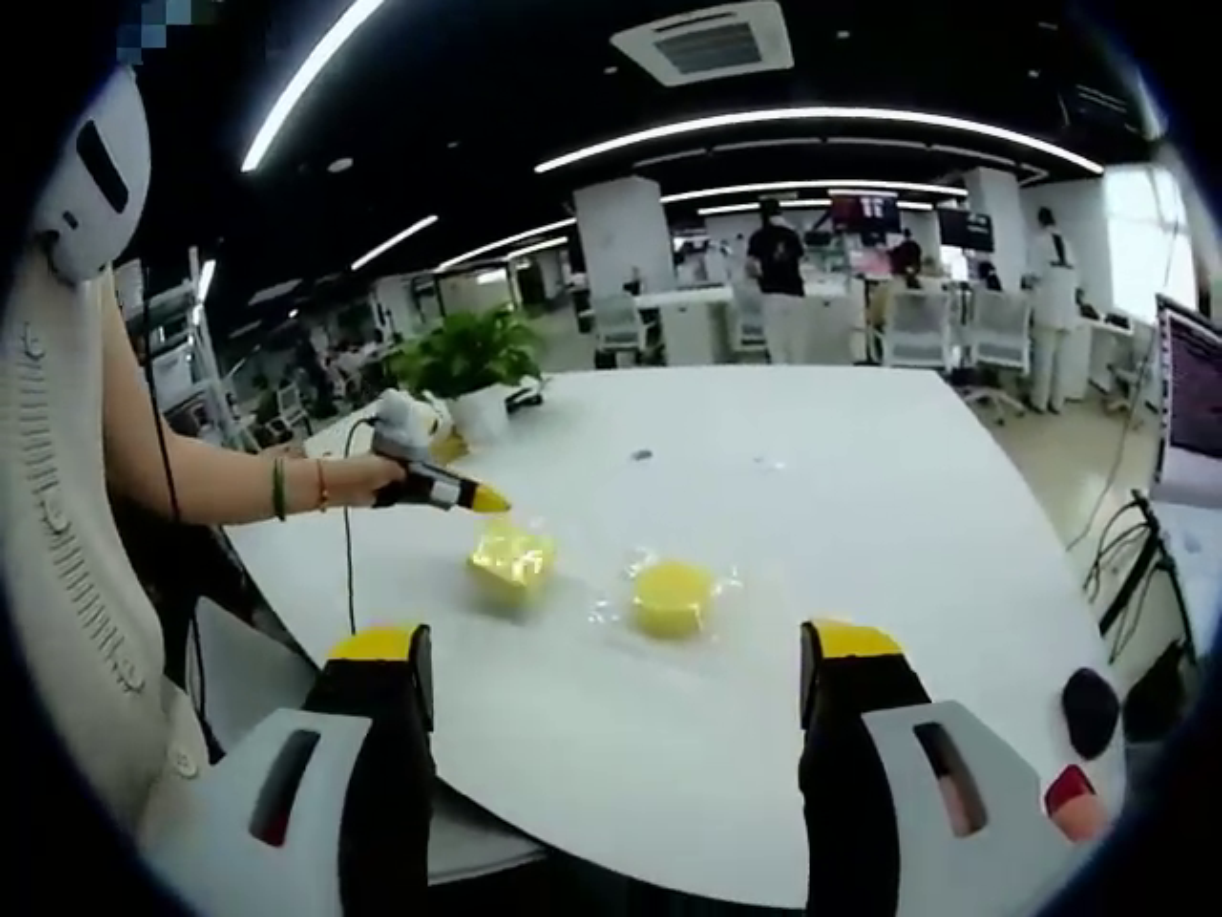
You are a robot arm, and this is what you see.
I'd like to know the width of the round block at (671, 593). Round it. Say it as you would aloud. Seven centimetres.
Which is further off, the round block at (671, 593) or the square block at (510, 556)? The square block.
